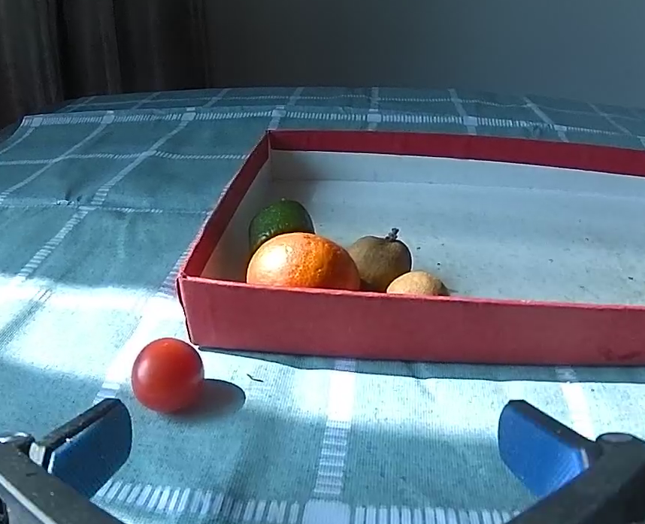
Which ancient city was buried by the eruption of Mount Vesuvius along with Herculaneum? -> Pompeii
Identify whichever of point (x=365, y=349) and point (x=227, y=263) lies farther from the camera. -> Checking point (x=365, y=349) against point (x=227, y=263), the farther from the camera turns out to be point (x=227, y=263).
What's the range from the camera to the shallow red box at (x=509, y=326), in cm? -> The camera sees the shallow red box at (x=509, y=326) at a depth of 19.8 cm.
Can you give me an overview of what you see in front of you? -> I see a table covered with a blue-green cloth with a pattern of white lines, partly lit by bright light. A shallow box with red sides and a pale inside holds a few fruit-like items, and a round red item sits on the cloth. The tips of my gripper show at the bottom corners, and the background is dark.
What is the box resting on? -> The box is resting on a table covered with a patterned cloth.
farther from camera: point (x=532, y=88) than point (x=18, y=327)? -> yes
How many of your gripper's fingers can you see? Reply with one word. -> Two
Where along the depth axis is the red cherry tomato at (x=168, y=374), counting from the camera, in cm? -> Measured from the camera, the red cherry tomato at (x=168, y=374) is 18.6 cm away.
